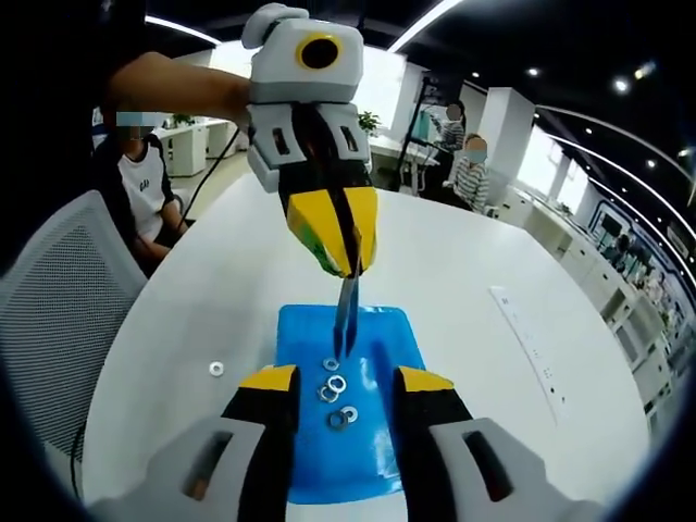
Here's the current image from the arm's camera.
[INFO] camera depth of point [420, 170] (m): 2.148
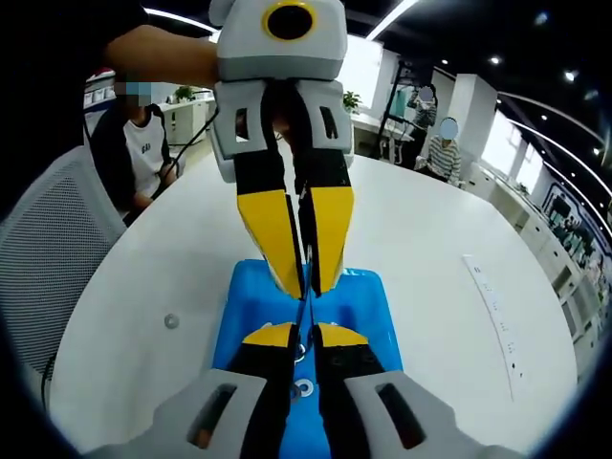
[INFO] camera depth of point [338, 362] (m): 0.067
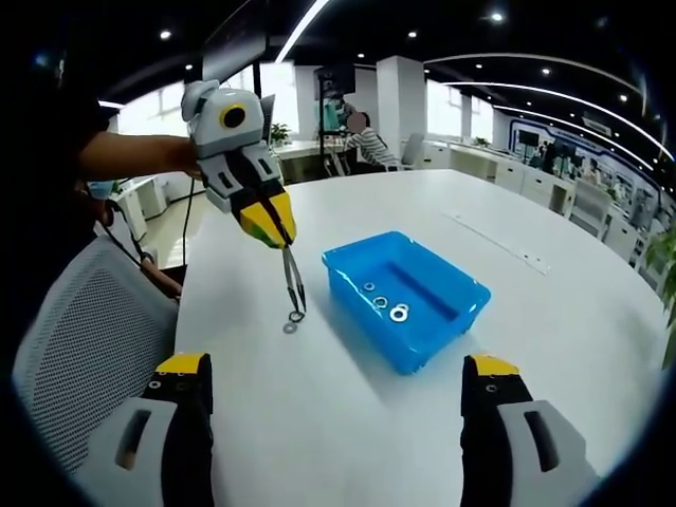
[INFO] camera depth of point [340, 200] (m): 0.601
